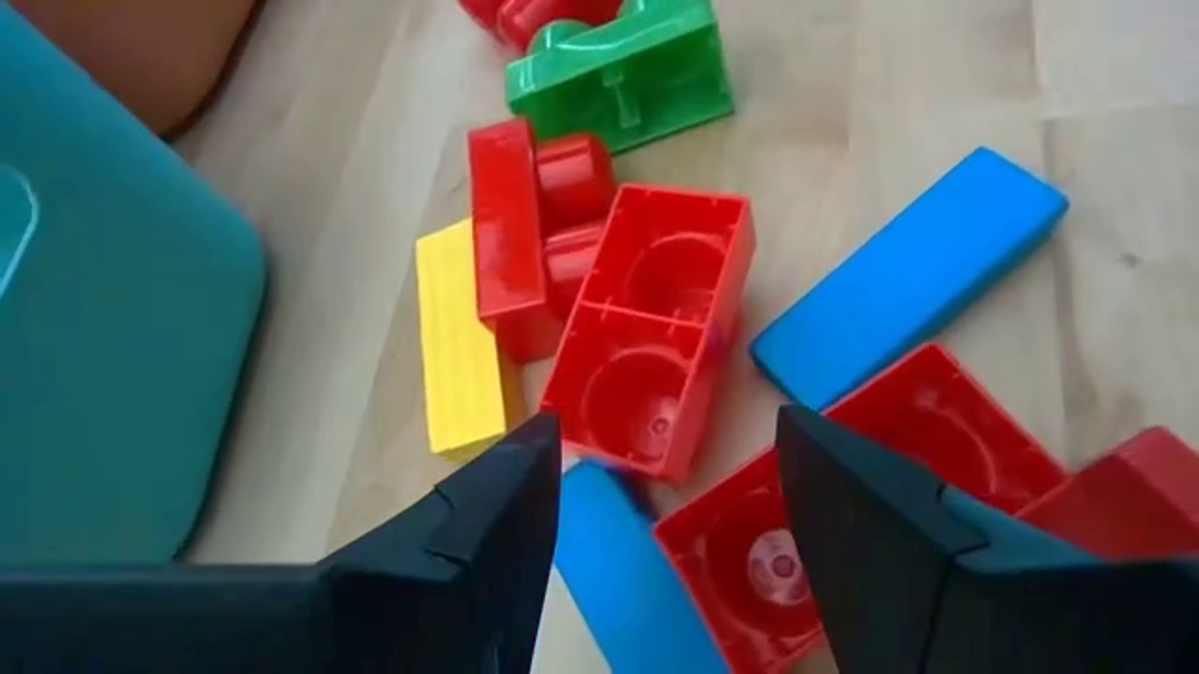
How wide does the blue bar at (x=976, y=223) measure? No need to be exact. Approx. 25 millimeters
How long is the blue bar at (x=976, y=223) at its longest point? No need to be exact. Approx. 74 millimeters
Estimate depth: the red curved block at (x=544, y=186). No need to be exact. Approx. 168 millimeters
